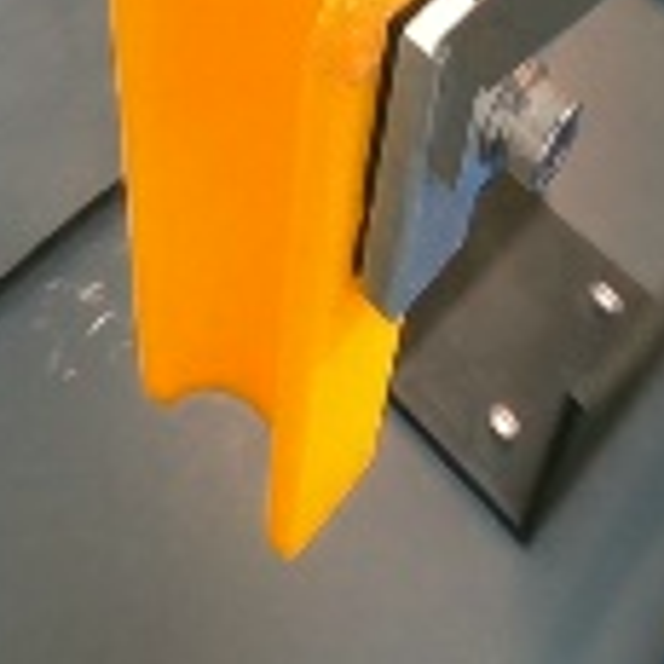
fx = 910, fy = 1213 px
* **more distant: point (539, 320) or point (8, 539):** Point (539, 320).
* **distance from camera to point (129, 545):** 0.355 m.
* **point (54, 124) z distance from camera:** 0.415 m.
